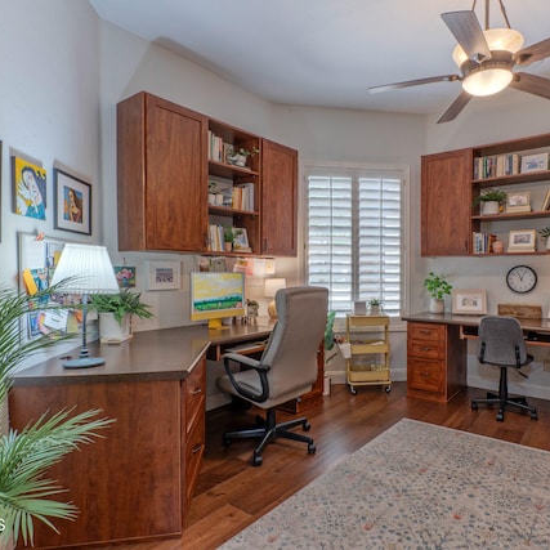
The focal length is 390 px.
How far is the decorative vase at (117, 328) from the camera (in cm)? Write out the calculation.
Endpoints: (98, 328), (131, 328)
Physical span ≈ 21.6 cm
Span in pixels = 131 − 98 = 33 px
Depth = focal length × physical span / span in pixels = 390 × 21.6 / 33 = 255.3 cm
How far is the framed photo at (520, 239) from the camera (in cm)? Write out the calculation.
Endpoints: (508, 241), (536, 241)
Physical span ≈ 27.6 cm
Span in pixels = 536 − 508 = 28 px
Depth = focal length × physical span / span in pixels = 390 × 27.6 / 28 = 384.4 cm
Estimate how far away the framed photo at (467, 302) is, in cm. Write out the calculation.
Endpoints: (451, 302), (487, 302)
Physical span ≈ 37.8 cm
Span in pixels = 487 − 451 = 36 px
Depth = focal length × physical span / span in pixels = 390 × 37.8 / 36 = 409.5 cm
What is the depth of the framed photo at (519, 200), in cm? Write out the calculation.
Endpoints: (505, 202), (530, 202)
Physical span ≈ 23.7 cm
Span in pixels = 530 − 505 = 25 px
Depth = focal length × physical span / span in pixels = 390 × 23.7 / 25 = 369.7 cm
